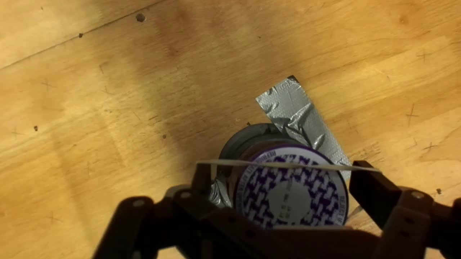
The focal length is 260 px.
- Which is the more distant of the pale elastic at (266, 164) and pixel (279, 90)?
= pixel (279, 90)
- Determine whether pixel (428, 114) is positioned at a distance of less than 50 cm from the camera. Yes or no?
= Yes.
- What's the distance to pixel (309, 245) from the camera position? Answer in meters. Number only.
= 0.087
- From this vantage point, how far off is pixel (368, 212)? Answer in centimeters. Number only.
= 14.0
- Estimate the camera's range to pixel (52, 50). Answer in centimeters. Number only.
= 28.6
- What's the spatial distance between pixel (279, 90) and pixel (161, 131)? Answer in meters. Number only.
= 0.133
